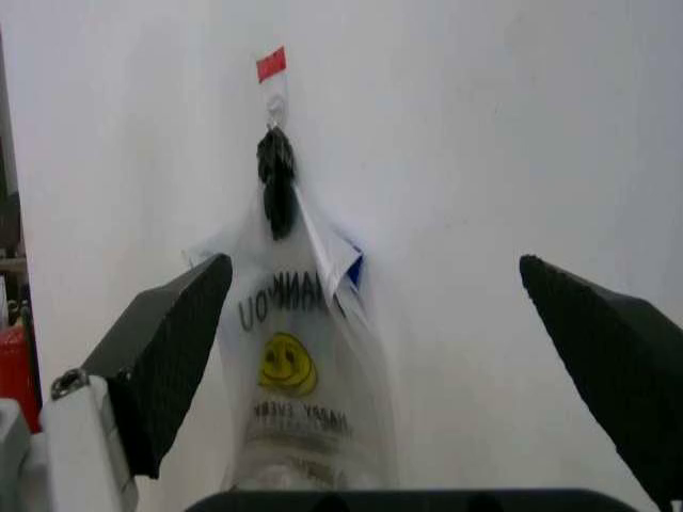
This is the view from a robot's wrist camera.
For this image, determine the depth of the bag. Measure in inches. Roughly is fine.
Approximately 19in
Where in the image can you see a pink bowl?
No pink bowl in view
What distance separates the point at [104, 108] from the camera? Measure in inches. Roughly is fine.
Approximately 27in
Which of the point at [21, 109] or the point at [326, 470] is the shorter distance from the camera?
The point at [326, 470]
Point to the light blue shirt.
Light blue shirt not found
